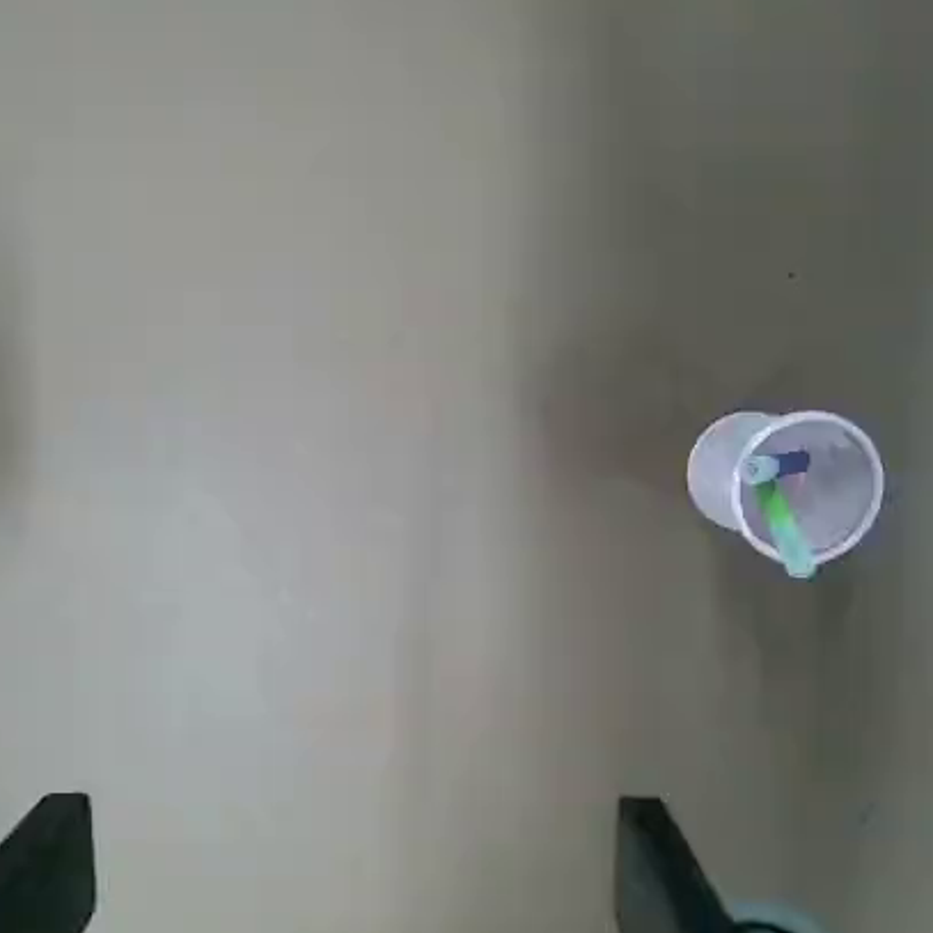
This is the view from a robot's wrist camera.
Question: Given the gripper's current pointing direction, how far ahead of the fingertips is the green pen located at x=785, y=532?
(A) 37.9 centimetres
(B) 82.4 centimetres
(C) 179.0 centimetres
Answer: (A) 37.9 centimetres

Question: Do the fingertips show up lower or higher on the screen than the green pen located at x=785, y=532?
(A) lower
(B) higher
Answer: (A) lower

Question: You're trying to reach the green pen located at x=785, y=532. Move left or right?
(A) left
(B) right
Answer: (B) right

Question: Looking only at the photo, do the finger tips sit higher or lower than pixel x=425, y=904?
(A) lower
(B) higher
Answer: (B) higher

